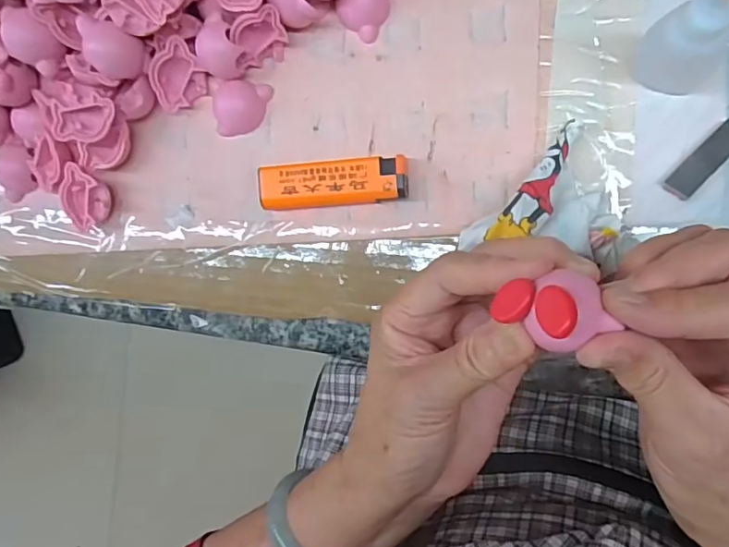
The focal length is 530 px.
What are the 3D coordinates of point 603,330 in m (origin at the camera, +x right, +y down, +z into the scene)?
(0.080, 0.019, 0.169)

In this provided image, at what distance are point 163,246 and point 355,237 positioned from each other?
11.6cm

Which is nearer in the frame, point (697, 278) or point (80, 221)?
point (697, 278)

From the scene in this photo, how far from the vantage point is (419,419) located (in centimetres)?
20.3

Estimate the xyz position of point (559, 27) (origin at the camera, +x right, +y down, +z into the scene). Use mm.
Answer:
(100, -126, 261)

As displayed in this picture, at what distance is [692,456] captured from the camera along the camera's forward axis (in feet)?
0.56

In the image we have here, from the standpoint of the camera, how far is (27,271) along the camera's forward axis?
1.161 ft

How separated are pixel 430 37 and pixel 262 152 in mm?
112

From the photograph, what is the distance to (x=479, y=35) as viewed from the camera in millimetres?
274

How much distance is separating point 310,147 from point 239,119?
45 mm

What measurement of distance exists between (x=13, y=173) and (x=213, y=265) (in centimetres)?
13.7

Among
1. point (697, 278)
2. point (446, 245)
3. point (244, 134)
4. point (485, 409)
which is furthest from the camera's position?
point (244, 134)

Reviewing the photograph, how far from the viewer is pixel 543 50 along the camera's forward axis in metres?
0.26

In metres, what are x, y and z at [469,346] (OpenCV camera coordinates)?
(0.041, 0.028, 0.198)

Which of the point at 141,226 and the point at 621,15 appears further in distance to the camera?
the point at 141,226

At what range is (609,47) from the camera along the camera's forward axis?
10.01 inches

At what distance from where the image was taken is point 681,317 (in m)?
0.16

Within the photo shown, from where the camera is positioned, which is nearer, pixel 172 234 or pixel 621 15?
pixel 621 15

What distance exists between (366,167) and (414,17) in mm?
87

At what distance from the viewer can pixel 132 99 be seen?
30.7 cm

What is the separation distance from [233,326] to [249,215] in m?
0.07

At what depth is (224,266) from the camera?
0.31 metres

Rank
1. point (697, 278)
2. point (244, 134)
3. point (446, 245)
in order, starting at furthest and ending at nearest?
point (244, 134) → point (446, 245) → point (697, 278)
